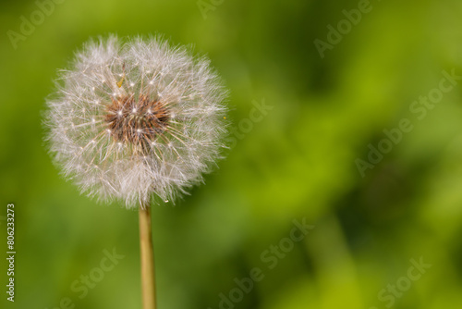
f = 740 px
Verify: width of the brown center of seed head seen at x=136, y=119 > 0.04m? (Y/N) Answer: N.
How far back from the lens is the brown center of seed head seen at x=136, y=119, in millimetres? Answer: 185mm.
